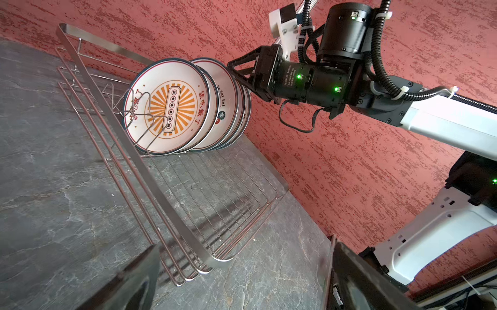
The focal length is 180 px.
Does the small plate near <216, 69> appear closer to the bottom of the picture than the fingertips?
no
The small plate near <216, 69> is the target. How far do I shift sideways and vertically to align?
left by 60 mm, up by 72 mm
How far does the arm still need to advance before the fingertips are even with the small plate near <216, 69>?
about 354 mm
